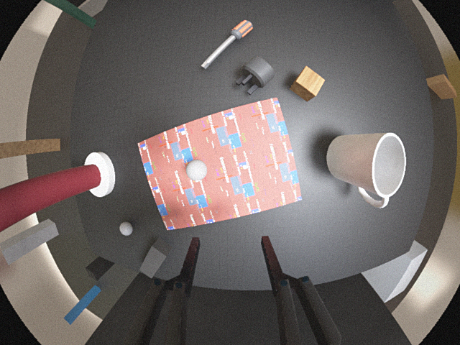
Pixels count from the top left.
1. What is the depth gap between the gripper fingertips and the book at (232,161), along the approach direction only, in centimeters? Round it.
9 cm
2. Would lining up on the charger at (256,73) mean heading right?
yes
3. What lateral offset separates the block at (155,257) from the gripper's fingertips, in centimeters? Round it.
left: 13 cm
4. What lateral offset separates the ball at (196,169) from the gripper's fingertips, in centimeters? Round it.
left: 4 cm
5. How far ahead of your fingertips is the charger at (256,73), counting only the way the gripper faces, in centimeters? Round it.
9 cm
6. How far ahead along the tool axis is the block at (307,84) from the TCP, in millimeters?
93 mm
